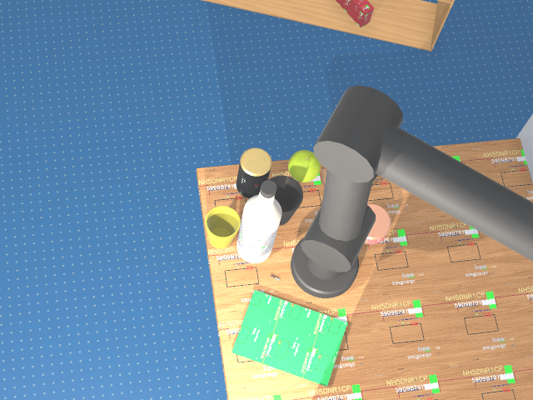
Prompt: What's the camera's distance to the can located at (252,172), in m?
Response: From the look of it, the can located at (252,172) is 2.18 m from the camera.

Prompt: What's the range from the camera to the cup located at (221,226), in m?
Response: The range from the camera to the cup located at (221,226) is 2.24 m.

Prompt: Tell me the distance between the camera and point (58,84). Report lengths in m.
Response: Point (58,84) sits 3.22 m from the camera.

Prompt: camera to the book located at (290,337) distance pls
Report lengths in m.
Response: Seen from the camera, the book located at (290,337) lies at a depth of 2.16 m.

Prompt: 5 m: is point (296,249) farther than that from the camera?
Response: no

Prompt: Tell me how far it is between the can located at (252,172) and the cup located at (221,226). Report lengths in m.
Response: Measured in 3D, the distance from the can located at (252,172) to the cup located at (221,226) is 0.15 m.

